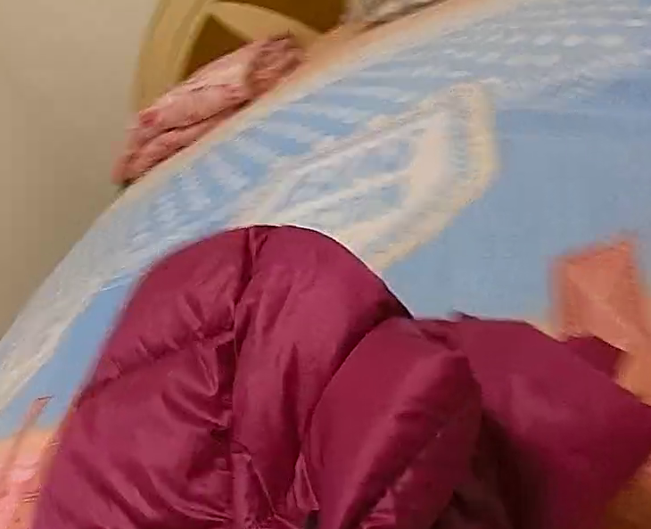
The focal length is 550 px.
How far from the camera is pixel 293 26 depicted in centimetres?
168.3

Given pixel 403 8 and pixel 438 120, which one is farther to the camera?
pixel 403 8

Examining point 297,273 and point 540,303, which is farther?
point 540,303

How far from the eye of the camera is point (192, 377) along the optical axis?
12.2 centimetres

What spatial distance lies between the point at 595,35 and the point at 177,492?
23.72 inches

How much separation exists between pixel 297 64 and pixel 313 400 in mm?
1512

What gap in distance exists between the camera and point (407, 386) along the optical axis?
0.090 metres

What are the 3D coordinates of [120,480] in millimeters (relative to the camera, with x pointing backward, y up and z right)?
(-112, -47, -47)

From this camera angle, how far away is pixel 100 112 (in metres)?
2.088

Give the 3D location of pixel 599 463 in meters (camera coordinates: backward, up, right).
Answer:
(-0.104, -0.041, 0.061)

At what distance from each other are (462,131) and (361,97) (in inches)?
12.67

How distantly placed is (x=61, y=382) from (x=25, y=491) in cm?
17.2

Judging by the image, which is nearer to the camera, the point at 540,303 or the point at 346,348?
the point at 346,348

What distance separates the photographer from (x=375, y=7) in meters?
1.333

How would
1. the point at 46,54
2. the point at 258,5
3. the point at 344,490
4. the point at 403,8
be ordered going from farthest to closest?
the point at 46,54, the point at 258,5, the point at 403,8, the point at 344,490

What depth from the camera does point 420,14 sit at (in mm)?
1163

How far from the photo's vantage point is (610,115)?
36.0cm

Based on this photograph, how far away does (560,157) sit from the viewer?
0.350 meters

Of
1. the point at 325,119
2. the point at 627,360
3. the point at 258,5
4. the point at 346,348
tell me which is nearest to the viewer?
the point at 346,348

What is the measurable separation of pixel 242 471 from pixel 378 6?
143.2cm

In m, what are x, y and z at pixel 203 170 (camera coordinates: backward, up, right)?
(-0.976, 0.176, -0.219)

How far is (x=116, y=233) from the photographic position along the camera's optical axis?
1.043 meters

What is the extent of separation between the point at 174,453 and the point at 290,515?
0.099 feet
